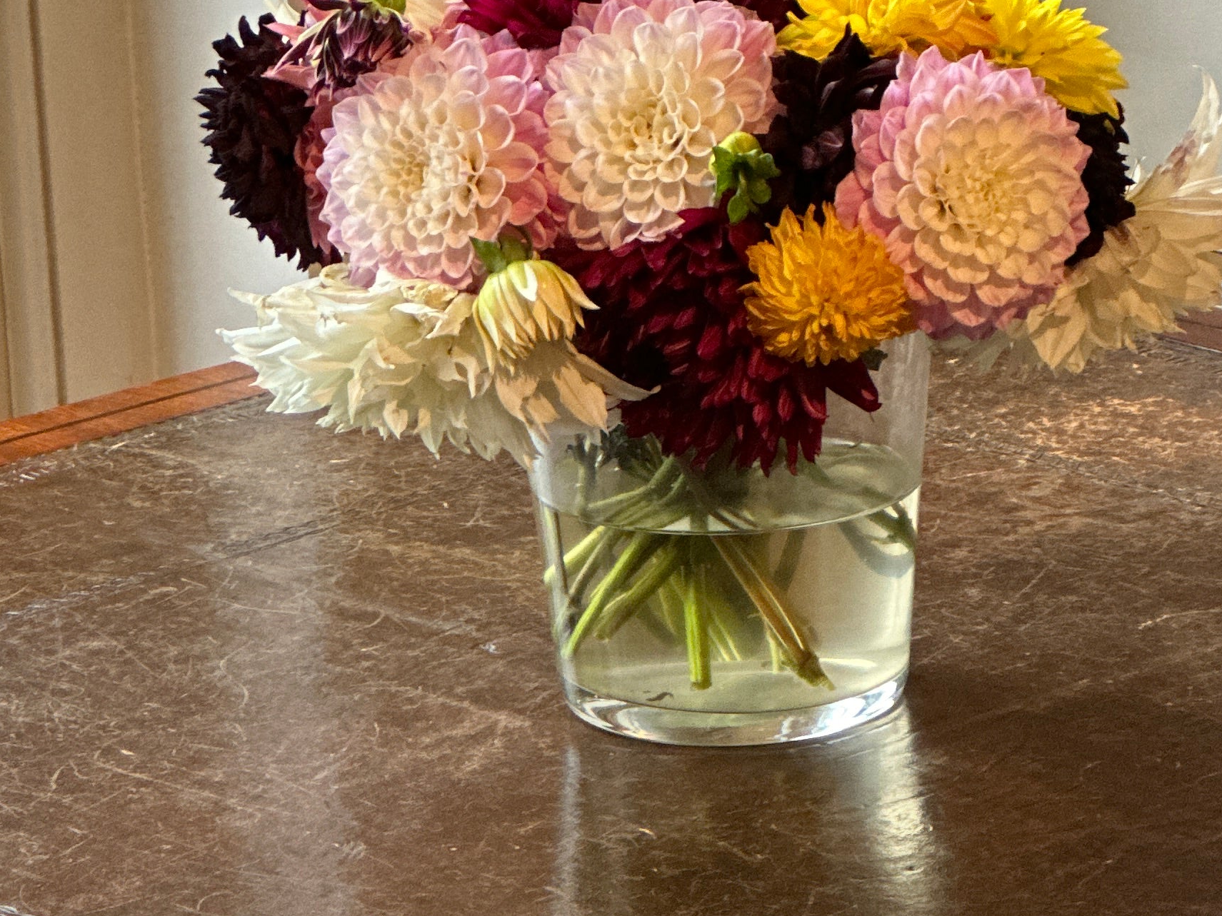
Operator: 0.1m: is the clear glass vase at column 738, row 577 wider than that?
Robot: yes
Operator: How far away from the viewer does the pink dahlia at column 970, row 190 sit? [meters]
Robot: 2.21m
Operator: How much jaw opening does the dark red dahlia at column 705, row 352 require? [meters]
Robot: 0.11m
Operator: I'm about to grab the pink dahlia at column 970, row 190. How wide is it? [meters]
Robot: 0.09m
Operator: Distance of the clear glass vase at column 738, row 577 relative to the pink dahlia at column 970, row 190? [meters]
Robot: 0.19m
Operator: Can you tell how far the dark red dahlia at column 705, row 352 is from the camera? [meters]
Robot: 2.19m
